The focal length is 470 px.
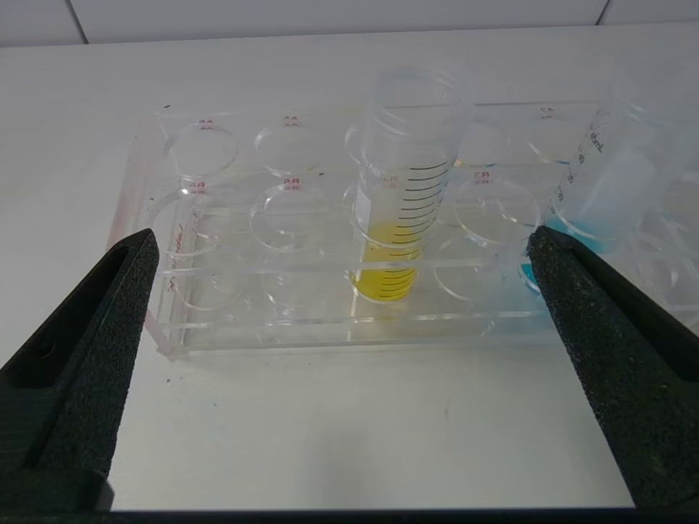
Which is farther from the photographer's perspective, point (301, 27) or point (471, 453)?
point (301, 27)

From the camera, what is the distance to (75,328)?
81mm

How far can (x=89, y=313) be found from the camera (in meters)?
0.085

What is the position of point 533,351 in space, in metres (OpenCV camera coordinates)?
(0.088, 0.043, 0.234)

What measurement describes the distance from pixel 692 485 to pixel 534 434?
0.495 feet

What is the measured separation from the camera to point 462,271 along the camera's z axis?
0.252 m

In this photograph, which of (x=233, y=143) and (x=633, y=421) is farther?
(x=233, y=143)

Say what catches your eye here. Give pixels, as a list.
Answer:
- blue tube (605,182)
- clear rack (175,219)

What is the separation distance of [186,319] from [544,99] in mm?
279

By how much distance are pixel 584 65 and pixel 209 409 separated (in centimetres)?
35.0

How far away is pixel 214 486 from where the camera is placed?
190mm

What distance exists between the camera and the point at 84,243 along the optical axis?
0.250 metres

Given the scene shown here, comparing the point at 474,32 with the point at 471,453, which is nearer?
the point at 471,453

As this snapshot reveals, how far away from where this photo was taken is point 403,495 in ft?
0.637

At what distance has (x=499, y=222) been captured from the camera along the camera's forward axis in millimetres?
272

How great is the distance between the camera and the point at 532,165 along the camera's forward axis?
11.82 inches

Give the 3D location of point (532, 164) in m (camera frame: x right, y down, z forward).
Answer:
(0.113, -0.061, 0.301)

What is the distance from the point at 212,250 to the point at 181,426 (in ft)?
0.302
